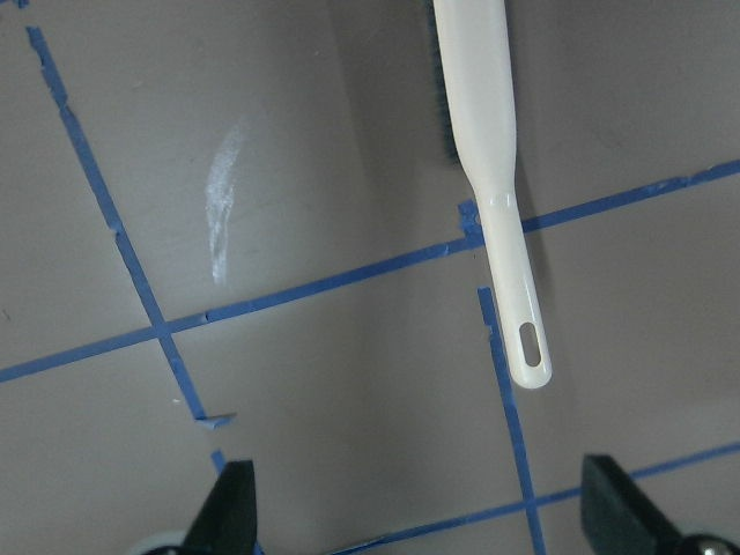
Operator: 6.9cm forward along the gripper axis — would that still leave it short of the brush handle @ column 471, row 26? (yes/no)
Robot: yes
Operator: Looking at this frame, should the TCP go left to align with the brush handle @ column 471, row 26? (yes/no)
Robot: no
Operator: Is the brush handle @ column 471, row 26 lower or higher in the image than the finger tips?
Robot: higher
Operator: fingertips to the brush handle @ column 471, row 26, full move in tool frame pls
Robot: right: 4.1cm, up: 18.1cm and forward: 15.8cm
